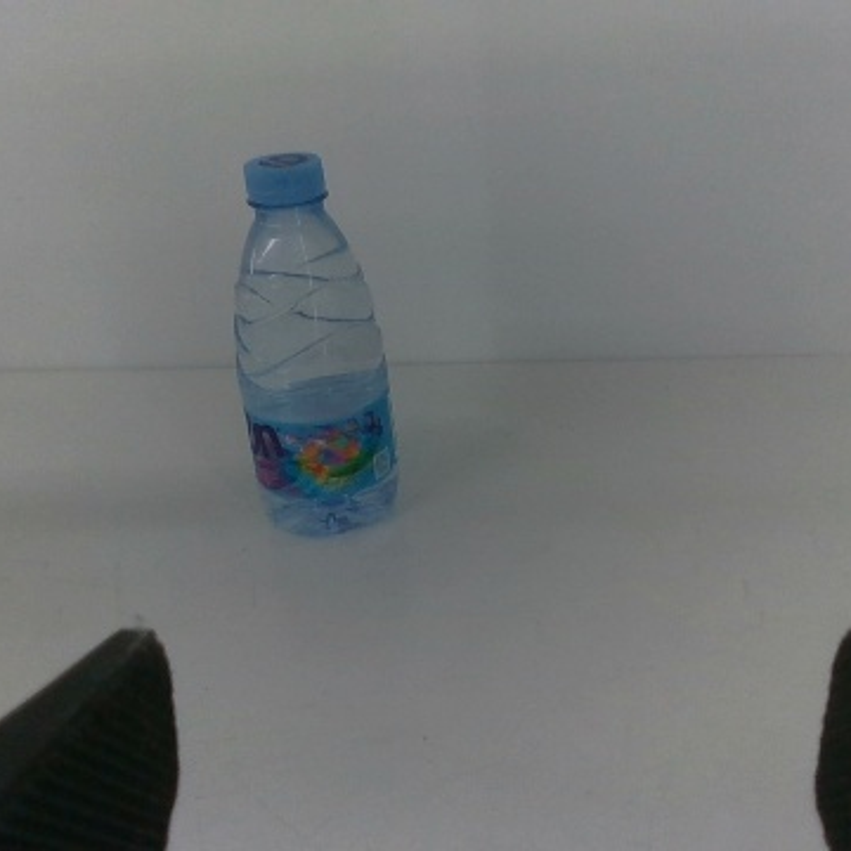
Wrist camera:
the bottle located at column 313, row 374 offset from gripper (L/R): 6 cm to the left.
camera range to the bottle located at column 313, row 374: 45 cm.
